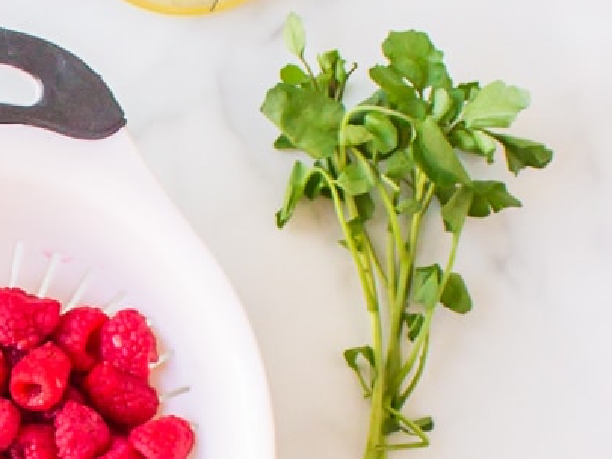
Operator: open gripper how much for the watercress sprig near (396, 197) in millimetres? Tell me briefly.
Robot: Something like 98mm.
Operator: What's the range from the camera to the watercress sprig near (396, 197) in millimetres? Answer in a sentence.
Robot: I'd estimate 827mm.
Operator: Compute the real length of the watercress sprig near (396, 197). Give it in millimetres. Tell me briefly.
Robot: Best guess, 150mm.
